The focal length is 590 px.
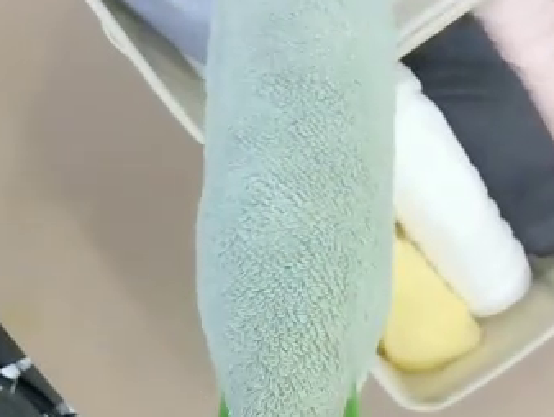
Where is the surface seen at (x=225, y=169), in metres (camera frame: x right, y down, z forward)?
(-0.011, -0.009, 0.130)

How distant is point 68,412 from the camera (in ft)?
2.33

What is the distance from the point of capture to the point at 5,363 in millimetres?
685

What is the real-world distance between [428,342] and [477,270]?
65 millimetres

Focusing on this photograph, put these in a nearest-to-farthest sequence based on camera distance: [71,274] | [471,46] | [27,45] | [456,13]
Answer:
[456,13], [471,46], [27,45], [71,274]

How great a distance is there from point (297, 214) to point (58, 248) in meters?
0.45

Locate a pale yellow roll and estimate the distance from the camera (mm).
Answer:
[423, 316], 430 mm

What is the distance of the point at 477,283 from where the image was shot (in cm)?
43.1

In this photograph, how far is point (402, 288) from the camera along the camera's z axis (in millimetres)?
430

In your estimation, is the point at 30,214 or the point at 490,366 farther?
the point at 30,214

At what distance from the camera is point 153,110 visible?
19.50 inches

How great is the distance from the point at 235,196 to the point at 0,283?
48.3cm

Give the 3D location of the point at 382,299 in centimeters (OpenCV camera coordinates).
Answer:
(2.4, 2.0, 13.0)

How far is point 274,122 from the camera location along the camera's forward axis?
5.06 inches

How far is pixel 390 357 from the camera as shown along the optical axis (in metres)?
0.43

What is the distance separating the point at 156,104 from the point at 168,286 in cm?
16.2

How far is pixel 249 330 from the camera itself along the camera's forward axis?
4.51 inches

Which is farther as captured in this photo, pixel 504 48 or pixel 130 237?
pixel 130 237
